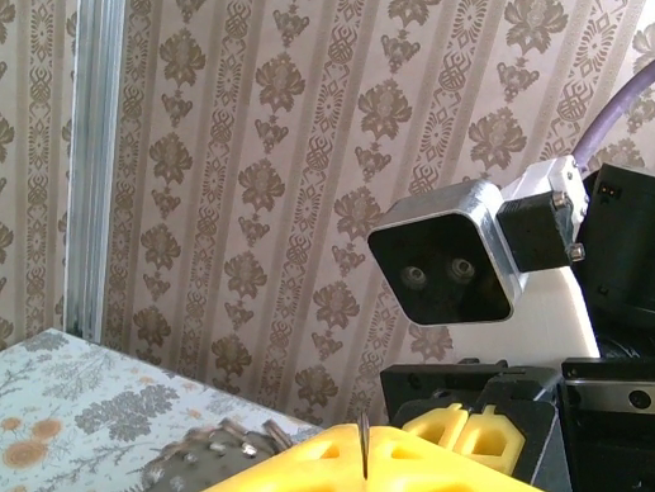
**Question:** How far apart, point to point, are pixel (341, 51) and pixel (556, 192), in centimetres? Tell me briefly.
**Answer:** My estimate is 52.7 cm.

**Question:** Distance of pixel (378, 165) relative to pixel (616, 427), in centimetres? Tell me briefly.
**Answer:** Best guess: 51.3 cm.

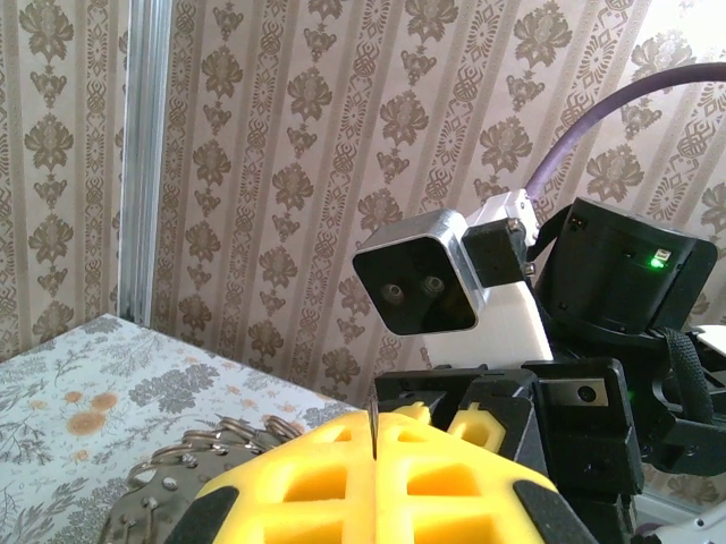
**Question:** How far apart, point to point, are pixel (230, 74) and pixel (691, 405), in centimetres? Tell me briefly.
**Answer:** My estimate is 66.8 cm.

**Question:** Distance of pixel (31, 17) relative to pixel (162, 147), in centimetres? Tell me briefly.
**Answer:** Best guess: 23.2 cm.

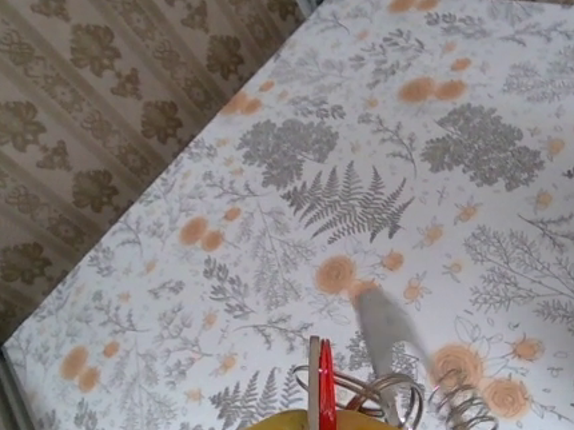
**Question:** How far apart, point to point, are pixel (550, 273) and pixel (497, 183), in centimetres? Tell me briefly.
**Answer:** My estimate is 10.3 cm.

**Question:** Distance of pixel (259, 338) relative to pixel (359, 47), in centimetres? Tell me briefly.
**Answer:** Best guess: 40.8 cm.

